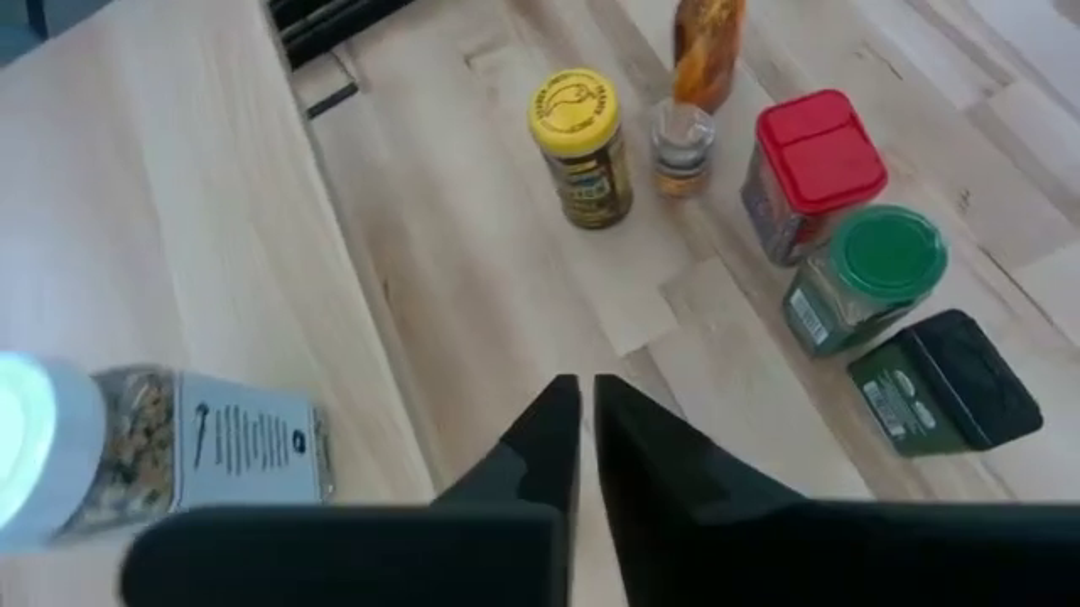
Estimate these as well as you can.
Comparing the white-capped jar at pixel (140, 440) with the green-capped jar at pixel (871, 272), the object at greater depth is the green-capped jar.
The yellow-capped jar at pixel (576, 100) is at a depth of eleven inches.
